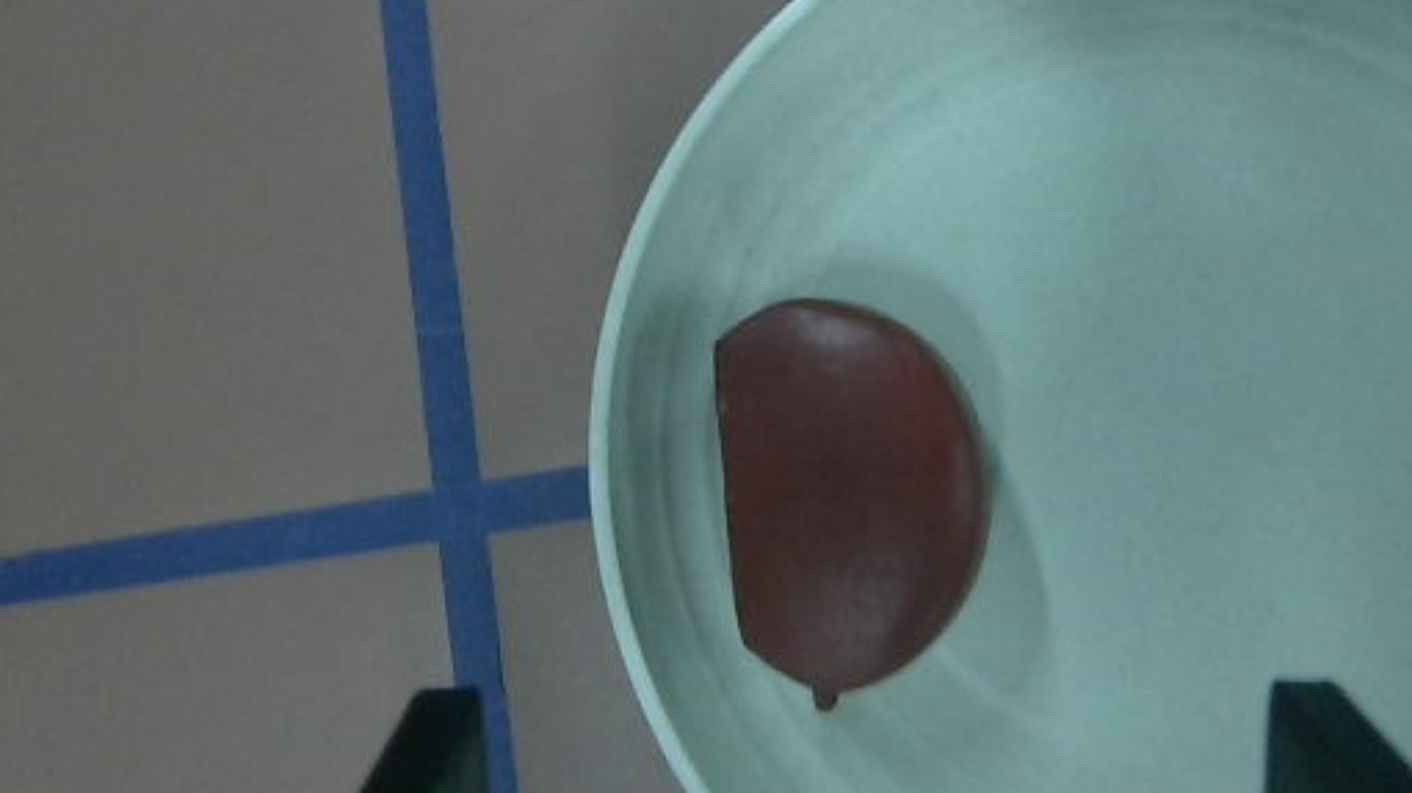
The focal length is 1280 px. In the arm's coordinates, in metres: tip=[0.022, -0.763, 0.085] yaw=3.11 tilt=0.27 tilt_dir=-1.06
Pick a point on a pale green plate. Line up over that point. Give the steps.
Pale green plate: at (1236, 153)
Where the gripper would land: (881, 661)
Offset right in the picture ≈ 0.063 m
Offset up in the picture ≈ 0.083 m
Picture right, in the arm's axes = (cos(yaw), sin(yaw)) = (cos(3.11), sin(3.11)) = (-1.000, 0.032)
Picture up, in the arm's axes = (-sin(yaw), cos(yaw)) = (-0.032, -1.000)
Move = offset right · picture right + offset up · picture up = 0.063 · (-1.000, 0.032) + 0.083 · (-0.032, -1.000) = (-0.066, -0.081) m
New position = tip + move = (0.022, -0.763) + (-0.066, -0.081) = (-0.044, -0.844) m
Length of the move = √((-0.066)² + (-0.081)²) = 0.104 m
Lined up before moving (within 0.02 m)? 0.104 ≥ 0.02, so no
